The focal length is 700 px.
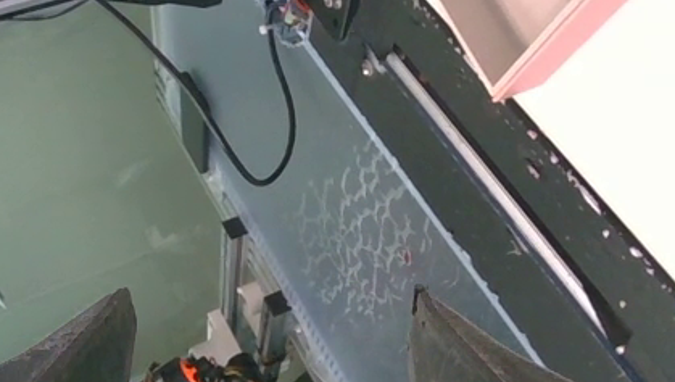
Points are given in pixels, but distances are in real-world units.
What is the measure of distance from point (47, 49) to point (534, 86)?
1.25 m

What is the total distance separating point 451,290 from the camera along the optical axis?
0.51m

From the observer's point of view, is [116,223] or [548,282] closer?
[548,282]

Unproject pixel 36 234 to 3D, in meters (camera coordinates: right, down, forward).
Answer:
(-0.704, 0.101, 1.561)

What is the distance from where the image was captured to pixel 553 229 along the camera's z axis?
1.294ft

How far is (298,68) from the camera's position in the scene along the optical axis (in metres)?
0.60

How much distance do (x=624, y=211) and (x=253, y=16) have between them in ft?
1.35

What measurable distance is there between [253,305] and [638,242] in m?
0.67

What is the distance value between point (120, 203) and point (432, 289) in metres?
1.25

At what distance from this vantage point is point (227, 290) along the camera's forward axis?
1033 mm

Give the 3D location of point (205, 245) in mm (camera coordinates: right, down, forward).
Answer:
(-354, 147, 1822)

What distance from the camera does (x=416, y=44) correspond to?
449 mm

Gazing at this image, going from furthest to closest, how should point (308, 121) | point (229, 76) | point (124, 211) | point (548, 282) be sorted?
point (124, 211) > point (229, 76) > point (308, 121) > point (548, 282)

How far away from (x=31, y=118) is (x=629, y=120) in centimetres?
135.2

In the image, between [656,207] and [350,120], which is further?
[350,120]

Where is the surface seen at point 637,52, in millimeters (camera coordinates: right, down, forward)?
(128, -59, 313)

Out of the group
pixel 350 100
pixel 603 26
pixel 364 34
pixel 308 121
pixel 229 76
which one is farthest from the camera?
pixel 229 76

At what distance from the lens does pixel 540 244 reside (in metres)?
0.41

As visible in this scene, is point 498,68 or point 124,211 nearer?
point 498,68

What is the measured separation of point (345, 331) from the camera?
71.4 centimetres

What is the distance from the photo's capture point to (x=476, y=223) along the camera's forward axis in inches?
17.76

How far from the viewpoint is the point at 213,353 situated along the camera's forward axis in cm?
109.8

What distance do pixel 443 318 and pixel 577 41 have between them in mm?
240
